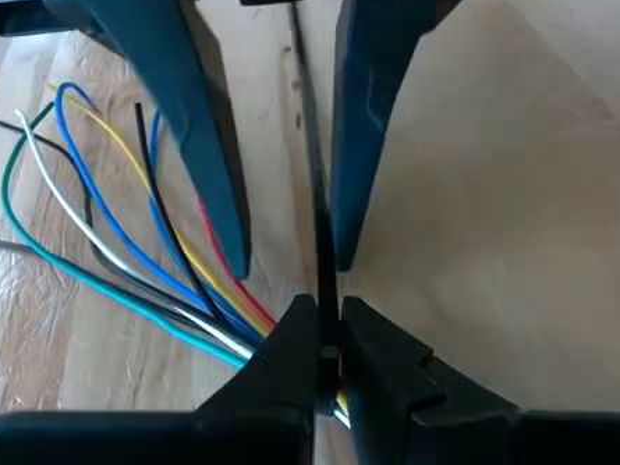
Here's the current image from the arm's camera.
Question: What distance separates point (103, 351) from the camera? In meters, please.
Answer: about 0.135 m

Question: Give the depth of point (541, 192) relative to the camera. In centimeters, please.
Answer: about 12.7 cm

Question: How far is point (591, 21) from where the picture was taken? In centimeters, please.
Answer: about 16.0 cm

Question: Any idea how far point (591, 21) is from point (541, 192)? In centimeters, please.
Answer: about 7.7 cm

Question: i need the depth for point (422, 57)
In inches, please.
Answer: about 6.8 in

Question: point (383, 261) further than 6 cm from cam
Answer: yes

